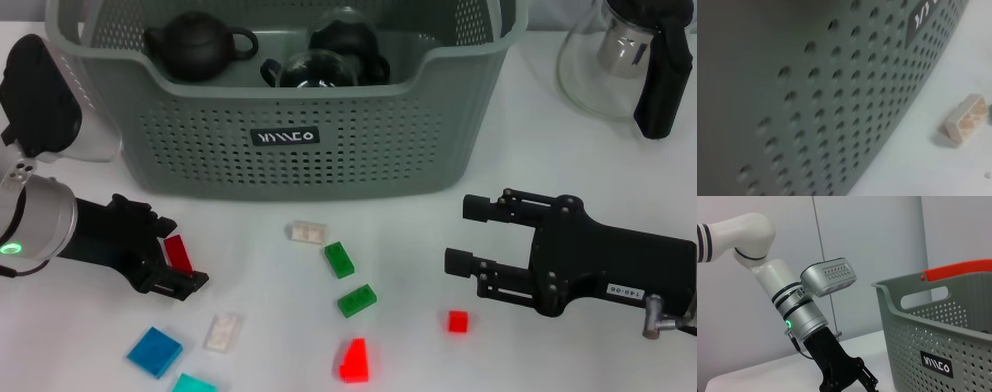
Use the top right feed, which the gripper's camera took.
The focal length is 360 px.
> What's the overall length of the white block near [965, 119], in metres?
0.035 m
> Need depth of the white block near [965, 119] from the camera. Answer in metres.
0.235 m
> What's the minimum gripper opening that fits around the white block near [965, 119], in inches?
0.8 in
